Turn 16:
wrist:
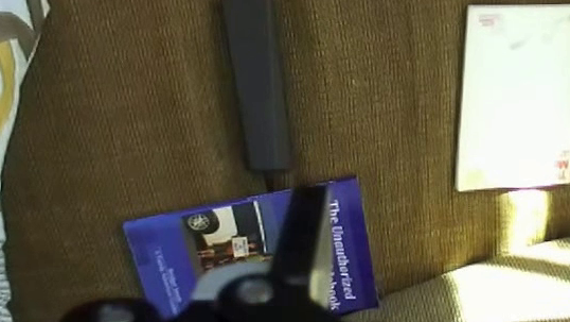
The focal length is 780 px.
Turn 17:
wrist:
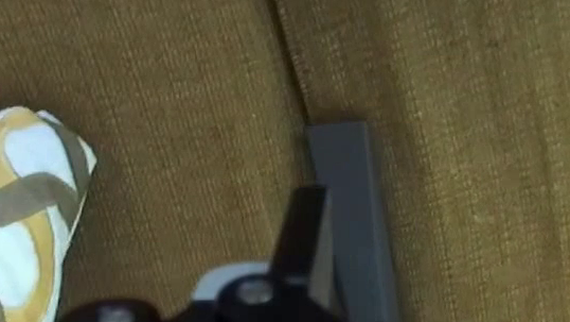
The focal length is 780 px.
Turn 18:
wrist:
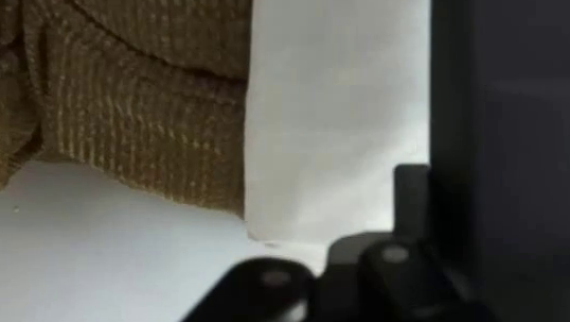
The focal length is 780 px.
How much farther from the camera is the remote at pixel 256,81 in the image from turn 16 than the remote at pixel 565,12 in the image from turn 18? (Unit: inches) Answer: 23.4 inches
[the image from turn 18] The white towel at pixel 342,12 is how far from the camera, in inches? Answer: Approx. 7.8 inches
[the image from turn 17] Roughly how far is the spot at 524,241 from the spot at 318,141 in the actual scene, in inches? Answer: Approx. 6.6 inches
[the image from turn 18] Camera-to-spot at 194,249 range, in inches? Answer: Approx. 13.8 inches
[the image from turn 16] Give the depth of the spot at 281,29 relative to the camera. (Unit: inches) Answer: Approx. 27.5 inches
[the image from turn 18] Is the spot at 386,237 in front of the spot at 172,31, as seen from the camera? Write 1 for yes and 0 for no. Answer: 1
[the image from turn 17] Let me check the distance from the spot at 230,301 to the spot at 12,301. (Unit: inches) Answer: Approx. 13.5 inches
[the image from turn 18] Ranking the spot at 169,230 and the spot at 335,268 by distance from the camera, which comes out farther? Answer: The spot at 169,230
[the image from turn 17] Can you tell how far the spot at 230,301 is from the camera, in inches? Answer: Approx. 4.5 inches
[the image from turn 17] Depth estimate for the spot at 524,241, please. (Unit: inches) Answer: Approx. 21.7 inches
